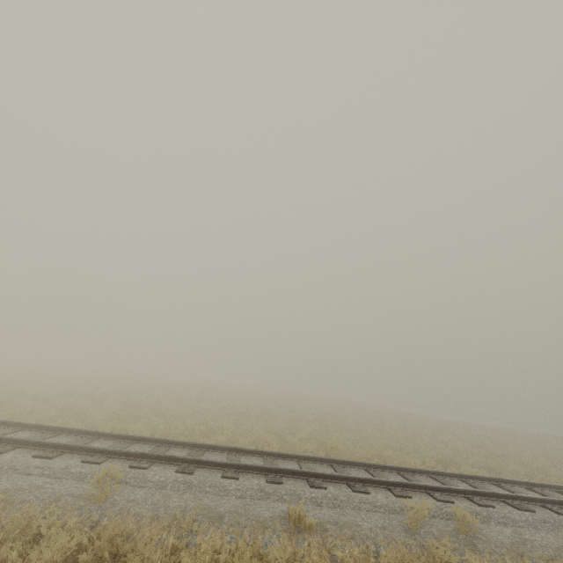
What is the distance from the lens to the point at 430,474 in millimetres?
8984

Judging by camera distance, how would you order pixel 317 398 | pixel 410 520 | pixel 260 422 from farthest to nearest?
pixel 317 398 → pixel 260 422 → pixel 410 520

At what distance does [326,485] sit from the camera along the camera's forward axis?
7.14 m

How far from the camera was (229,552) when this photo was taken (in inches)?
189

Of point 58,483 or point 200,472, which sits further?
point 200,472

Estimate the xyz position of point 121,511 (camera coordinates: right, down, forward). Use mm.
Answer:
(-2894, 4169, 5102)

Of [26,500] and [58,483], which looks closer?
[26,500]

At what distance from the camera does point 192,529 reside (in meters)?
4.93

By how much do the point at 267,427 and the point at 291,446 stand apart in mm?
4961

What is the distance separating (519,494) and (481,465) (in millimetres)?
6741

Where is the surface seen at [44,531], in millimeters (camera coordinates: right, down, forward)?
(-3589, 3789, 4262)

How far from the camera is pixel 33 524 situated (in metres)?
4.45

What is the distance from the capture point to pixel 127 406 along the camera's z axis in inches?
589

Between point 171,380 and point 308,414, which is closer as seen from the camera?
point 308,414

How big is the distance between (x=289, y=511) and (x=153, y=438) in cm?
504

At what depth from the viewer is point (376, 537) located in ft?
17.7

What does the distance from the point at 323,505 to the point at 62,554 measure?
4789mm

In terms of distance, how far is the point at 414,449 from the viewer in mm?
14727

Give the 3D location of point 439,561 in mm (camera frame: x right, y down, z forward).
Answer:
(2645, 4693, 4715)

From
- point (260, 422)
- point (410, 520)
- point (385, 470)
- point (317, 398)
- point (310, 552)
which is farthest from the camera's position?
point (317, 398)

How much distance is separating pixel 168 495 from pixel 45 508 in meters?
2.06
